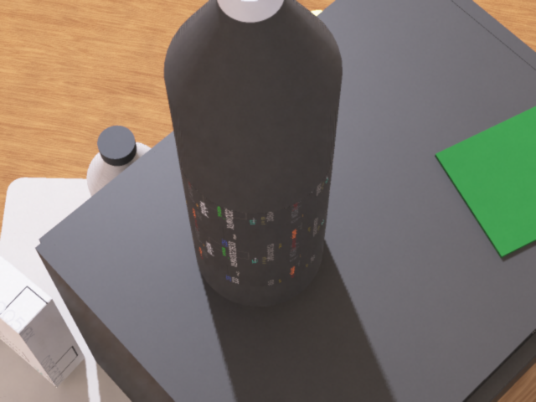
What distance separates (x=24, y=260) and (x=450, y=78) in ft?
1.520

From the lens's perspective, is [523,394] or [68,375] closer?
[523,394]

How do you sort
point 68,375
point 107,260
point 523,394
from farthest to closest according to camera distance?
point 68,375 → point 523,394 → point 107,260

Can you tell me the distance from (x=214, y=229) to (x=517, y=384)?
0.373 meters

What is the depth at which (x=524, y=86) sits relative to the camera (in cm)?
79.8

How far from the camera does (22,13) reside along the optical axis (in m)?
2.136

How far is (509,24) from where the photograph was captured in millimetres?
2119

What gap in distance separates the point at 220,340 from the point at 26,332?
20.6cm

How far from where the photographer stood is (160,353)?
71.6 cm

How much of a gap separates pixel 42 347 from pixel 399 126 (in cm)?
34.9

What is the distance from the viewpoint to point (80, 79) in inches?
81.61

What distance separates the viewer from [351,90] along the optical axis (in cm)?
79.8

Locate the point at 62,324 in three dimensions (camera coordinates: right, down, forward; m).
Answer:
(-0.171, 0.103, 0.905)

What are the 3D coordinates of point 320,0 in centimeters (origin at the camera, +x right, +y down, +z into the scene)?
(10.3, -39.5, 214.5)

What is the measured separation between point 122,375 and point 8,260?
0.743ft

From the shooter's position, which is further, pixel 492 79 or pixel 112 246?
pixel 492 79

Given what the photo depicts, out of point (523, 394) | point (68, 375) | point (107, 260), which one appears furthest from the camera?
point (68, 375)

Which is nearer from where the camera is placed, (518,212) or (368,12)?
(518,212)

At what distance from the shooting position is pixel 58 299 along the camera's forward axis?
1026 millimetres

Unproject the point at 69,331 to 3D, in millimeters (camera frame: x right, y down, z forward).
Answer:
(-169, 111, 927)

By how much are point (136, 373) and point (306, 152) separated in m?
0.296

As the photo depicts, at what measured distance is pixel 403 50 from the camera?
2.662 feet

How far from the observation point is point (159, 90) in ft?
6.766
